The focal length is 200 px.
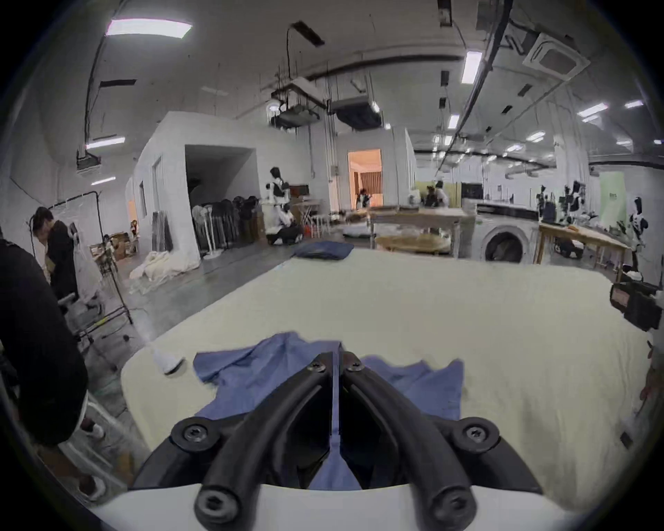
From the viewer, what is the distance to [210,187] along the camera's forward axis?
5241mm

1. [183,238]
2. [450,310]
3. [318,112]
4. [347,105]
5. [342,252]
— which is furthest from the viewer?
[318,112]

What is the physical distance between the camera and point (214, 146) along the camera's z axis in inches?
128.62

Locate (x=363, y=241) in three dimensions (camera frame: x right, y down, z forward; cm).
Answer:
(61.9, -47.9, 378.9)

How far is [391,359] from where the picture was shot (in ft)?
1.176

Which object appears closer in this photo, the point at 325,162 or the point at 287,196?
the point at 287,196

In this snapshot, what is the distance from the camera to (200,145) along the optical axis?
9.706 ft

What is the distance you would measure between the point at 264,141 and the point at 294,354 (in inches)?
222.15

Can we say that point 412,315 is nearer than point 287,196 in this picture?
Yes

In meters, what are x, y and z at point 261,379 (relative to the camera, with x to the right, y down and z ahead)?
(-0.128, 0.204, 0.304)

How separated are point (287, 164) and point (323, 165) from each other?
1163 mm

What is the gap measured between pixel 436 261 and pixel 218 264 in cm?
331.7

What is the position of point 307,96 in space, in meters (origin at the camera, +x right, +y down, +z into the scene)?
(-0.616, -4.238, 3.725)

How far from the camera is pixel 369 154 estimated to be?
590.0cm

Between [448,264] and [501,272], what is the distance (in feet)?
0.899

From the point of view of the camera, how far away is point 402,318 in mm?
486

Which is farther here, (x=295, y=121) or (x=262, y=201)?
(x=295, y=121)

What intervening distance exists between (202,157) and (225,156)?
0.643m

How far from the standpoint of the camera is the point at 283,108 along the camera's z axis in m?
4.449

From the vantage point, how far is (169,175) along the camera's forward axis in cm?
254.2

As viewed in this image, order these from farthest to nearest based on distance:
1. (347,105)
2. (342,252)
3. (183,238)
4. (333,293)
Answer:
1. (347,105)
2. (183,238)
3. (342,252)
4. (333,293)

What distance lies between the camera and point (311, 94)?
3401 millimetres

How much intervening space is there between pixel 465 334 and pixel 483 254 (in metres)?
1.245
